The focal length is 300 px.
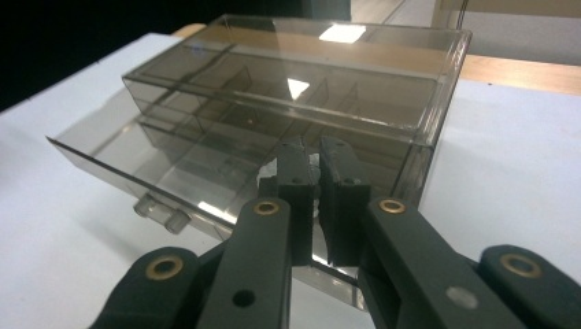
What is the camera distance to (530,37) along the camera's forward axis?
1.490 m

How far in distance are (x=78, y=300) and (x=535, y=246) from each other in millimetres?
327

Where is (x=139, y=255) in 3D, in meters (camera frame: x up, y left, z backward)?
(-0.074, 0.122, -0.240)

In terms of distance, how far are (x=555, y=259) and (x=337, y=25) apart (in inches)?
9.30

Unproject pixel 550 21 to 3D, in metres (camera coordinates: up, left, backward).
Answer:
(0.711, -1.294, -1.476)

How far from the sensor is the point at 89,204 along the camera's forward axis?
0.288 m

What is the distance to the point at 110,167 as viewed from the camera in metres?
0.172

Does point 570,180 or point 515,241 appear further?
point 570,180

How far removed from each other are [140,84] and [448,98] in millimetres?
215

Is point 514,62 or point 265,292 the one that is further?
point 514,62

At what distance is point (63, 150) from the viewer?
196 mm

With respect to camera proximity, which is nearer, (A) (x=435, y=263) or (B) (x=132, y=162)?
(A) (x=435, y=263)

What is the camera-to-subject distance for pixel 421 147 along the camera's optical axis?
130 mm

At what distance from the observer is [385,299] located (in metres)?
0.070

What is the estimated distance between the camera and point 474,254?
7.98 inches

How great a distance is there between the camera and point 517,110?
0.297m

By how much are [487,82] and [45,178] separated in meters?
0.504
